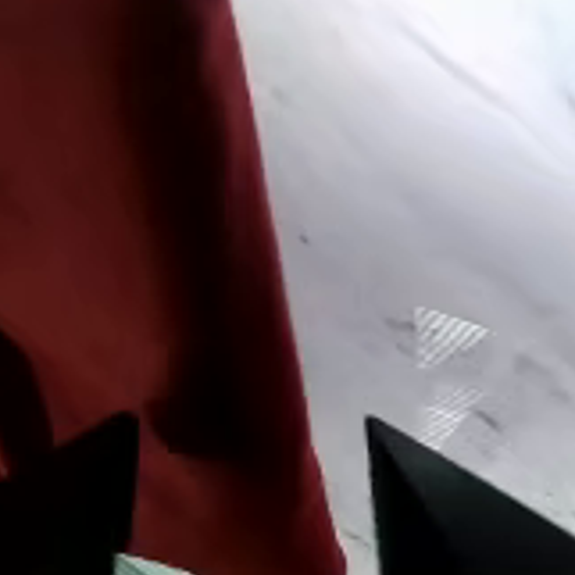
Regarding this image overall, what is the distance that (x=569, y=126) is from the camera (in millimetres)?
118

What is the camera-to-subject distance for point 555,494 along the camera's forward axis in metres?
0.163

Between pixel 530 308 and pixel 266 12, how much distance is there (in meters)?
0.066

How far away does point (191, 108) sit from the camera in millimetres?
154

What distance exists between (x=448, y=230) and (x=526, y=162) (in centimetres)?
2.0

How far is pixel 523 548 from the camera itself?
4.19 inches

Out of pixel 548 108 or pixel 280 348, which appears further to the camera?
pixel 280 348

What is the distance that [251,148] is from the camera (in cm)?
15.9

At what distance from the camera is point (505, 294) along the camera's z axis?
14.2cm

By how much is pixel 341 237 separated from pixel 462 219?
0.089 ft

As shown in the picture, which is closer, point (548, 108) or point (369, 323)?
point (548, 108)

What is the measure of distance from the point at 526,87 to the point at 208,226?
0.073 metres

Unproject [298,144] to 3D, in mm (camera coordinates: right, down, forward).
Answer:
(2, -26, 151)

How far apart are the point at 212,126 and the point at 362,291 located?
0.043m

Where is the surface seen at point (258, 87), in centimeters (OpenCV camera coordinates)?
(-0.5, -3.6, 14.9)

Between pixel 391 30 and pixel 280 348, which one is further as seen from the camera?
pixel 280 348

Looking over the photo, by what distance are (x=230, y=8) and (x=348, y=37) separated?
0.93 inches

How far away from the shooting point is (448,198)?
137 mm

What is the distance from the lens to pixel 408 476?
0.132m

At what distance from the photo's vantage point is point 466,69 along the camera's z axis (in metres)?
0.122

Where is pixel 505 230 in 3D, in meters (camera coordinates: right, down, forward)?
(0.035, -0.009, 0.134)
